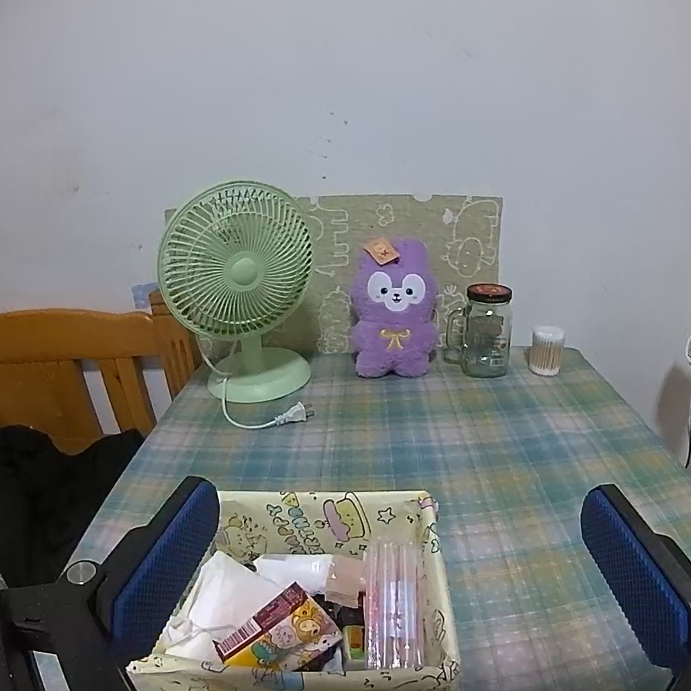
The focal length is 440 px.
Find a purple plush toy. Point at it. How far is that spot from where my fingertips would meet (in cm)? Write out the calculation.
Where the fingertips would meet: at (396, 470), depth ≈ 13.1 cm
Purple plush toy: at (394, 296), depth ≈ 67.9 cm
Ahead = object depth - fingertip depth = 67.9 - 13.1 = 54.8 cm
Right of the fingertips ≈ -0.5 cm
Down from the fingertips ≈ -12.8 cm
Distance = sqrt(ahead^2 + right^2 + down^2) = sqrt(54.8^2 + (-0.5)^2 + (-12.8)^2) = 56.3 cm
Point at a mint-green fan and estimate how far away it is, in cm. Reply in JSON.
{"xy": [236, 251], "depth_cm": 51.0}
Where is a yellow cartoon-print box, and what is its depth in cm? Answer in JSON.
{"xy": [256, 521], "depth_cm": 31.3}
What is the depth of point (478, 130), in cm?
65.6
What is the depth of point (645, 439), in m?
0.522
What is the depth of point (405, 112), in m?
0.637
